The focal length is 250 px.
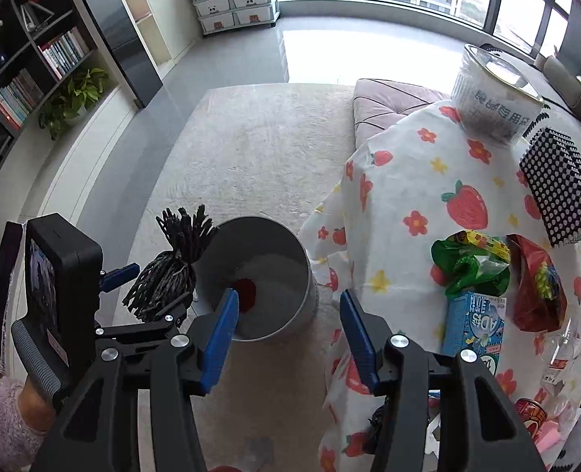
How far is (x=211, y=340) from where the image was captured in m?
0.082

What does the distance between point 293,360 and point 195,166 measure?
77.3cm

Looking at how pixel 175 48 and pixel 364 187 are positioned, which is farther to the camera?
pixel 175 48

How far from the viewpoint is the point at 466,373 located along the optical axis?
0.180ft

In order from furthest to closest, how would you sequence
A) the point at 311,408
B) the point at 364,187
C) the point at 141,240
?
the point at 141,240 > the point at 311,408 > the point at 364,187

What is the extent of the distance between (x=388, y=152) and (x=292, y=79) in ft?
3.414

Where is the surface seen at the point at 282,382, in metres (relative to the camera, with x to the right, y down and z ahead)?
(-0.019, 0.387, 0.566)

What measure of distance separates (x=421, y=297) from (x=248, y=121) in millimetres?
960

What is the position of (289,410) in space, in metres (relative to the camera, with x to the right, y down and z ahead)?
(-0.001, 0.463, 0.531)

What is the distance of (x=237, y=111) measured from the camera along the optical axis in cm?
99.8

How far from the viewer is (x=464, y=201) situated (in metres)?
0.284

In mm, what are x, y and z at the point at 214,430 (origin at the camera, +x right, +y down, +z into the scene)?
(-217, 561, 516)

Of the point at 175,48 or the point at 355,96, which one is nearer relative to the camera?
the point at 355,96

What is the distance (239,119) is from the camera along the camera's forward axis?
38.14 inches

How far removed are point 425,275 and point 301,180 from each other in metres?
0.605

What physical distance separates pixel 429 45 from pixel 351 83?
117.4cm

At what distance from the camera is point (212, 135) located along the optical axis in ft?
3.106

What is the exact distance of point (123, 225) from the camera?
32.72 inches

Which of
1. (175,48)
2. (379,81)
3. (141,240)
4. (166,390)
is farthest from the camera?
(175,48)

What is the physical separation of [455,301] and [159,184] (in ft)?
3.300

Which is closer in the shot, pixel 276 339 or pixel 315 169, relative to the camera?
pixel 276 339

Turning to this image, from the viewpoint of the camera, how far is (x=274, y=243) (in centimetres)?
55.7

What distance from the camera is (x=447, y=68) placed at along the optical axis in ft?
3.714
